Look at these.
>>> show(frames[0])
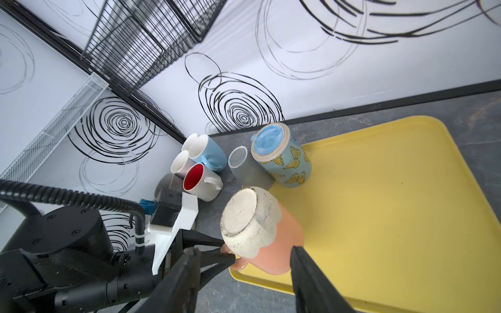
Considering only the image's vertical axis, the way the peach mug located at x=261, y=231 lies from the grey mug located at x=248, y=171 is down.
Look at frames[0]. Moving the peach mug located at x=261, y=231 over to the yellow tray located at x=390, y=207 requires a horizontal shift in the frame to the right.
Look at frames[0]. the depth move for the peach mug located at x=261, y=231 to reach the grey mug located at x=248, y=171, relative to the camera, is farther
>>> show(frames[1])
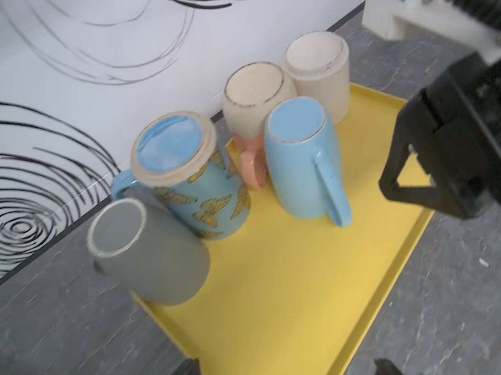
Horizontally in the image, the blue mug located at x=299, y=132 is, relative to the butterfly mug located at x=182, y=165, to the right.
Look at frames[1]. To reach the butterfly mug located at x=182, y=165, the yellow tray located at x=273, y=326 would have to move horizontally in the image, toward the left.
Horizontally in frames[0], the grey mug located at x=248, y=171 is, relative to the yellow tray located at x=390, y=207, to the left.
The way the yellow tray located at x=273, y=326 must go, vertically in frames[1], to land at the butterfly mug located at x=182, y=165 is up.
